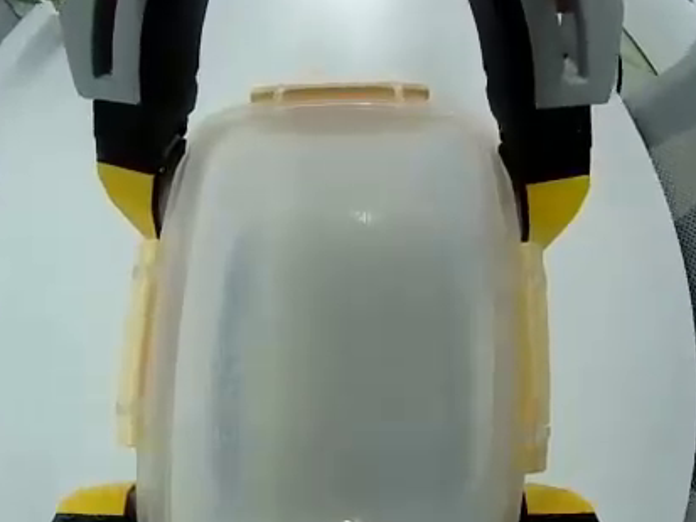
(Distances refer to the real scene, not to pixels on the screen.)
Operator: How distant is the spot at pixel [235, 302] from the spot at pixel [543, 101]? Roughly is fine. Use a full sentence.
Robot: distance from the spot at pixel [543, 101] to the spot at pixel [235, 302] is roughly 13cm
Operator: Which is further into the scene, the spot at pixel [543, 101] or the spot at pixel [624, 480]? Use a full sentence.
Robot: Depth comparison of the spot at pixel [543, 101] and the spot at pixel [624, 480]: the farther is the spot at pixel [624, 480].
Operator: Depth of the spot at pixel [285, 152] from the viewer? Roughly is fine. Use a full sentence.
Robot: The distance between the lens and the spot at pixel [285, 152] is 16cm.
